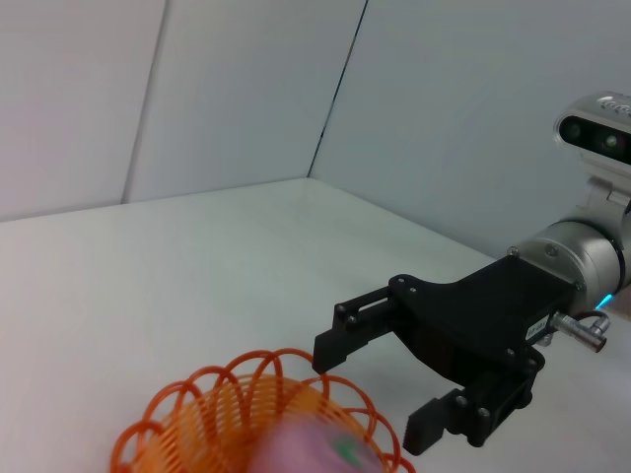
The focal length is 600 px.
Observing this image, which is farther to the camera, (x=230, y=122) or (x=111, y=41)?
(x=230, y=122)

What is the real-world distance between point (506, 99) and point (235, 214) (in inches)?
16.51

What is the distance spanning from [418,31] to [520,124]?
0.194 meters

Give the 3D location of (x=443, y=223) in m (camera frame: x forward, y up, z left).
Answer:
(0.901, 0.024, -0.201)

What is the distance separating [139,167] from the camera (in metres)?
0.601

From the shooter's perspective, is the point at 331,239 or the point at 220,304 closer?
the point at 220,304

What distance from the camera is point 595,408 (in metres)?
0.517

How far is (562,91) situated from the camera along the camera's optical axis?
0.798 m

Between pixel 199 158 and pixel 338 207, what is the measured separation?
223mm

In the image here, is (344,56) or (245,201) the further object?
(344,56)

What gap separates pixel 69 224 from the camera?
51.9cm

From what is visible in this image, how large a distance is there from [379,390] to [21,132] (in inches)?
13.19

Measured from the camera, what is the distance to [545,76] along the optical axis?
31.57 inches

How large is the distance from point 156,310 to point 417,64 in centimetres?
58.9

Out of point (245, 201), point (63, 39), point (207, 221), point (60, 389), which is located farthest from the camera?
point (245, 201)

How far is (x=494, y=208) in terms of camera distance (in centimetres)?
86.7

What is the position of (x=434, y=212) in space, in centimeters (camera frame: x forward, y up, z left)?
(90.3, 4.0, -18.8)

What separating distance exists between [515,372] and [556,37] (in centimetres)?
66.1

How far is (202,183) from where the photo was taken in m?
0.705

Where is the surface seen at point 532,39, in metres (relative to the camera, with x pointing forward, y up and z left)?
(0.799, 0.263, -0.295)

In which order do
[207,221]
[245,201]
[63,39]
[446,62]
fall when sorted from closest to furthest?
[63,39]
[207,221]
[245,201]
[446,62]

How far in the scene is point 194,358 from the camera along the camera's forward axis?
40.0 centimetres

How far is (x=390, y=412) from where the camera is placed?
1.356 ft
